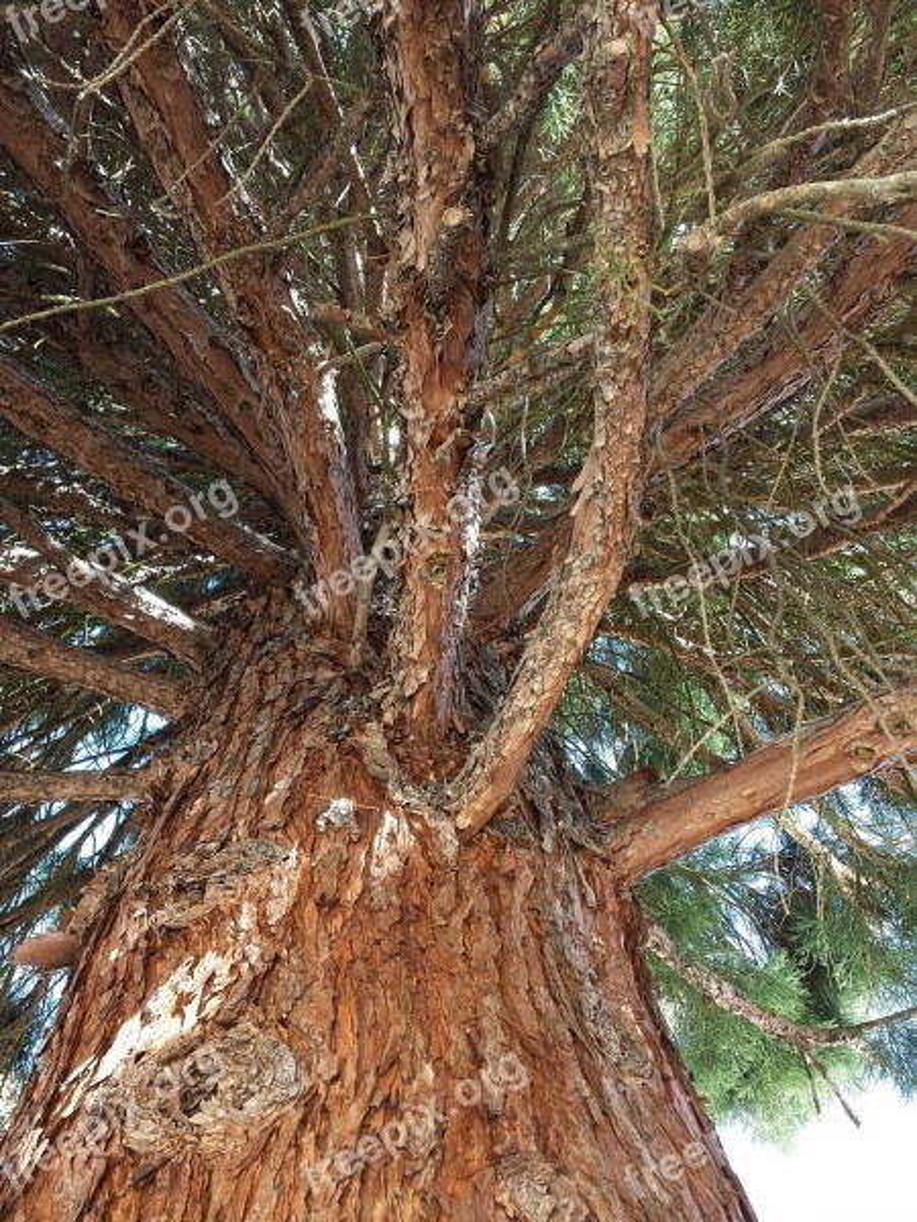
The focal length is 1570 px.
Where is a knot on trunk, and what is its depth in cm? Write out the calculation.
Position in the image: (206, 1094)
Edge pixels: (121, 1119), (298, 1066)
Apparent size = sqrt((298 - 121)^2 + (1119 - 1066)^2) = 185 px
True size: about 24.0 cm
Distance from the camera = focal length * true size / apparent size = 1570 * 24.0 / 185 = 203.7 cm
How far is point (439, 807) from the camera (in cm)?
247.3
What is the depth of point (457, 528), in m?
2.448
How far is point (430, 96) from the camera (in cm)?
211.1
